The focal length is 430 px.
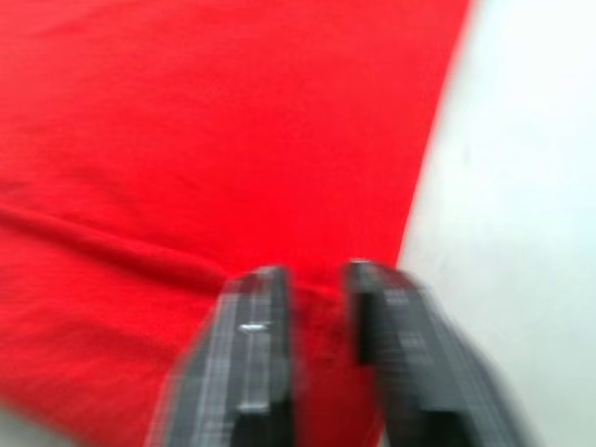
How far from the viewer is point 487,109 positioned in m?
0.140

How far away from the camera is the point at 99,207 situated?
0.125 meters

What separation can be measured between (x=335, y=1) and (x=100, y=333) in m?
0.156

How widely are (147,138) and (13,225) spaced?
0.163 feet

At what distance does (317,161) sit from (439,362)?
0.082 meters

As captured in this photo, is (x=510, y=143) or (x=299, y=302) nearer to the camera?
(x=299, y=302)

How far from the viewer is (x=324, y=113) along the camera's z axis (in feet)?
0.475

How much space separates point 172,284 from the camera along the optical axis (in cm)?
10.9

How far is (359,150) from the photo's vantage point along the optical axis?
0.135m

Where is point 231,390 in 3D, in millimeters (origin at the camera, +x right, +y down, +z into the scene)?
(-10, 24, 59)

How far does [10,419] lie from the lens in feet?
0.311

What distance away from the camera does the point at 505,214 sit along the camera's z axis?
0.392 ft

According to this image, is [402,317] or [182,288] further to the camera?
[182,288]

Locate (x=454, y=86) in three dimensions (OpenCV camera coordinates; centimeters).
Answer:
(5.3, -4.7, 14.7)

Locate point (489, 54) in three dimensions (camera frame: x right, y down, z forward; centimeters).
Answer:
(6.8, -6.0, 15.4)

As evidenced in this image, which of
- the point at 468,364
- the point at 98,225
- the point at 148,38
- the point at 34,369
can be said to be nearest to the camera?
the point at 468,364

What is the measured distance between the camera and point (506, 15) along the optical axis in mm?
164

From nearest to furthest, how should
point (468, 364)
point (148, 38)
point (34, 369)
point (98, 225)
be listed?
point (468, 364), point (34, 369), point (98, 225), point (148, 38)

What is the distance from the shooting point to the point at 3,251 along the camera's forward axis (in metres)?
0.118

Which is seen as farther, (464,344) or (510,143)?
(510,143)

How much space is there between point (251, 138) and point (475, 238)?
0.076 metres

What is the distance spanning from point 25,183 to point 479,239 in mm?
139
